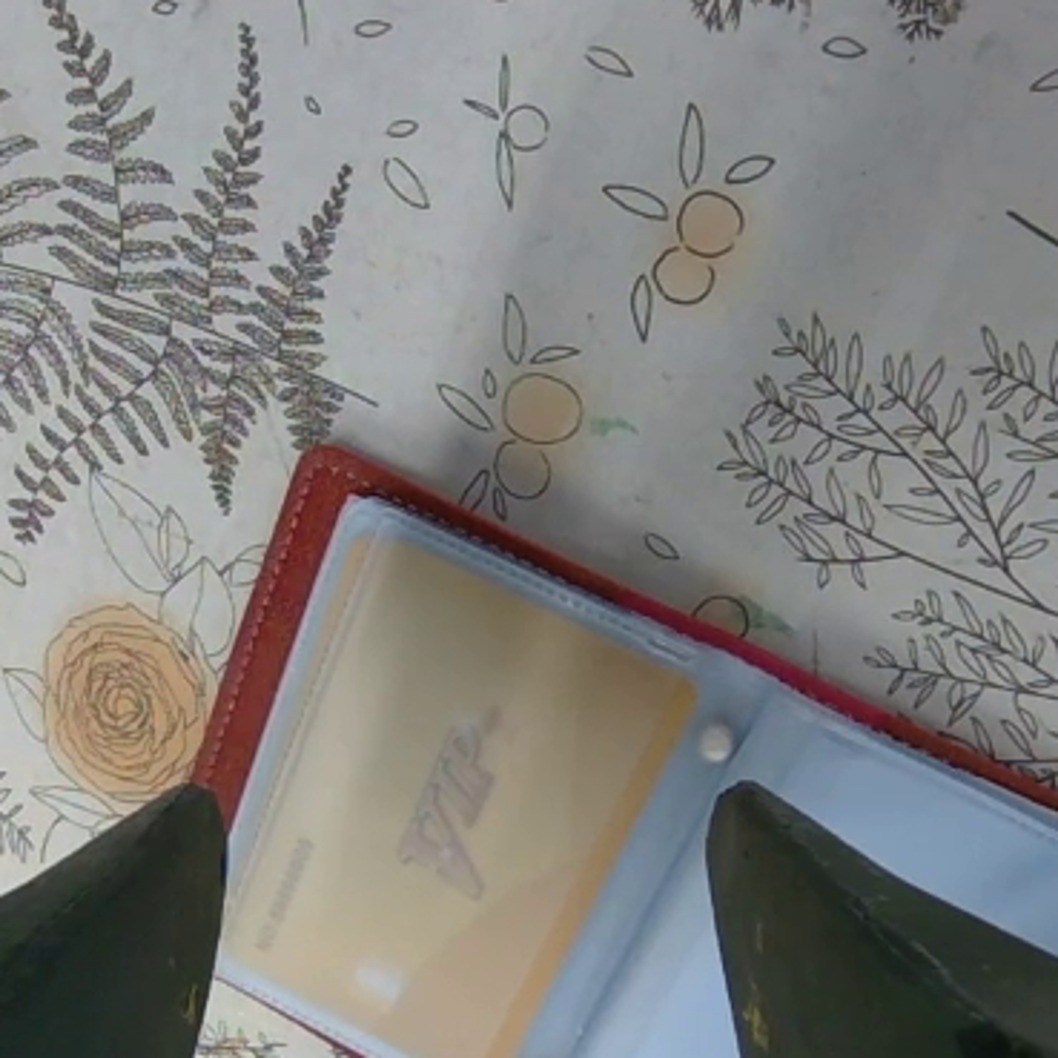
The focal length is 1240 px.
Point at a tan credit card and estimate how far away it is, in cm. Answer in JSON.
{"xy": [488, 723], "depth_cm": 19.8}
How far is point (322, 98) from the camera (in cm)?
19.5
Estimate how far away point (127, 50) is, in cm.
20.5
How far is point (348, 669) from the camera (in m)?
0.20
